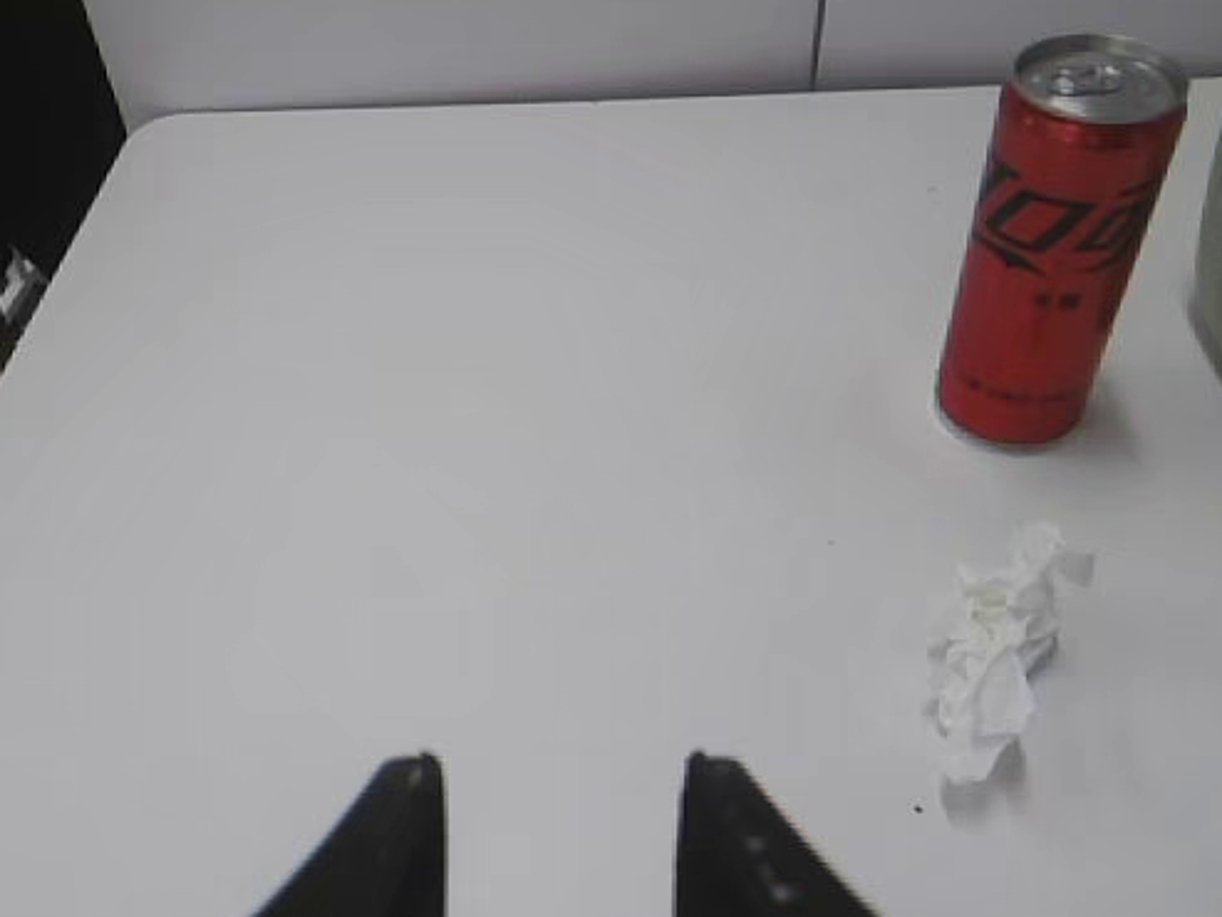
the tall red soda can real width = 2.1 inches
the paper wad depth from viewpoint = 14.8 inches
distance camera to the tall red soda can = 15.8 inches
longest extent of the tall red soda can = 5.7 inches
